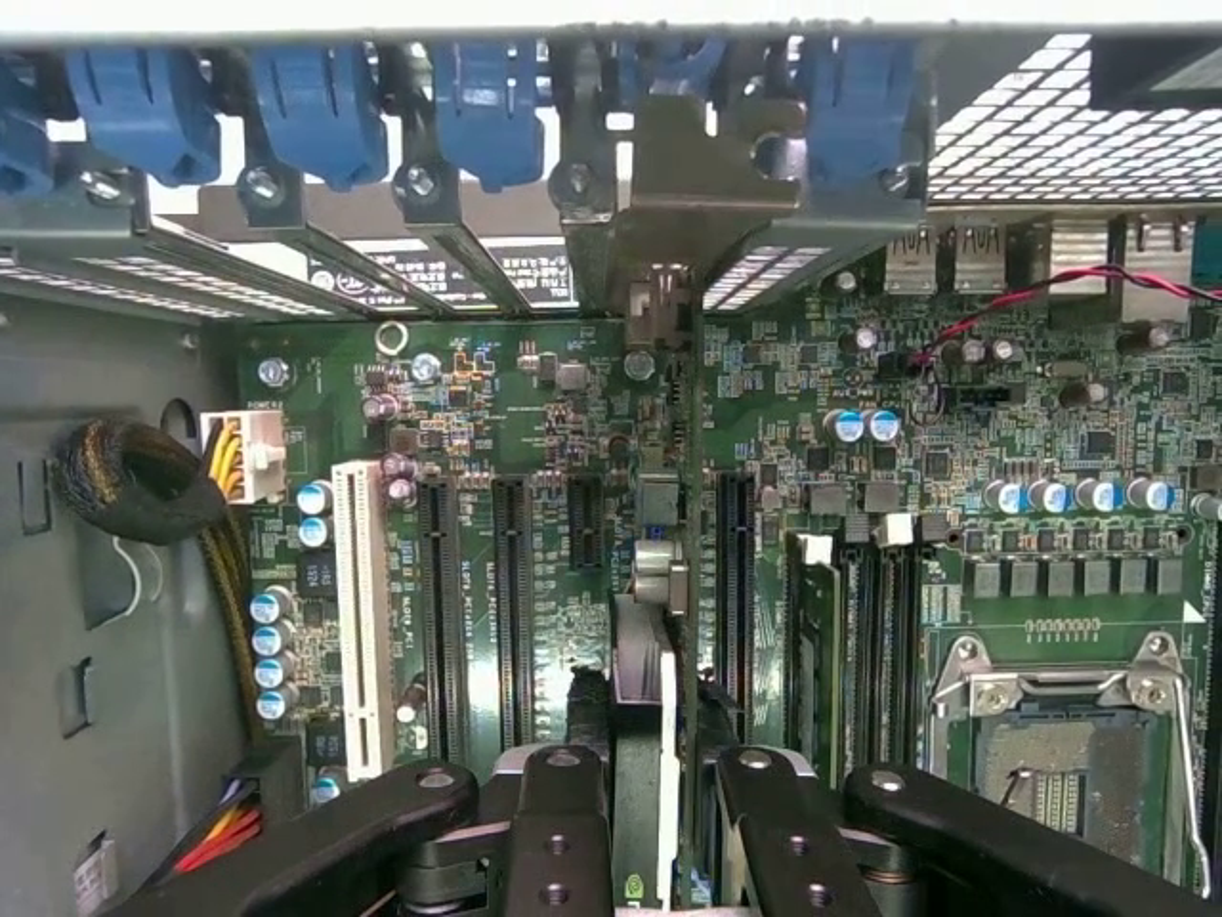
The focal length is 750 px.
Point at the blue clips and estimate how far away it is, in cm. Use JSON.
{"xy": [499, 98], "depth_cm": 8.3}
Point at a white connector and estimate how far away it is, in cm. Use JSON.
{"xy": [354, 595], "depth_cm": 19.9}
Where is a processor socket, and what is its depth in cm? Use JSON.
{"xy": [1060, 719], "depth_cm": 21.5}
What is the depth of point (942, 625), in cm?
21.3
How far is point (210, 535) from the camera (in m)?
0.20
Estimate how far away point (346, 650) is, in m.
0.20
